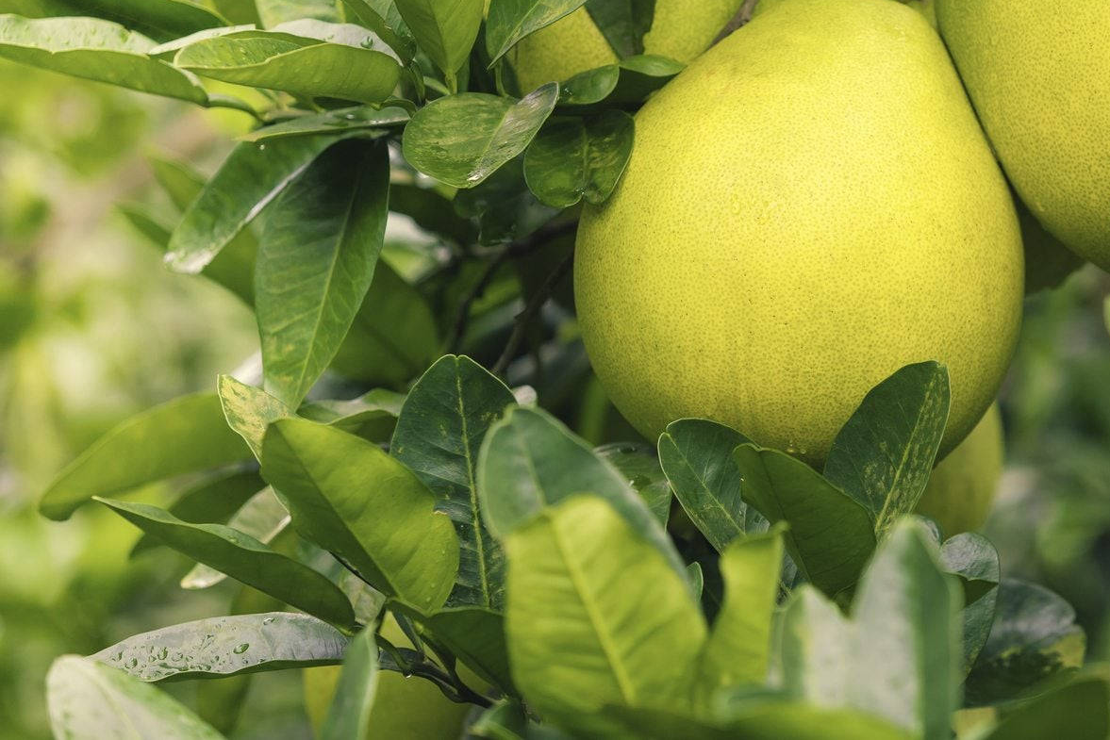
The camera sees the pale yellow pomelo located at (803, 233) at a depth of six hundred fifty-six millimetres.
In this image, the depth of the dark green leaf located at (454, 462) is roughly six hundred fifty-seven millimetres.
The distance between the lens and the green leaf located at (317, 263) is seven hundred eighteen millimetres.
From the viewpoint of this photo, the spot at (861, 445) is six hundred sixty-three millimetres away.
Between the spot at (778, 430) and the pale yellow pomelo located at (803, 233), the distance is sixty-nine millimetres.
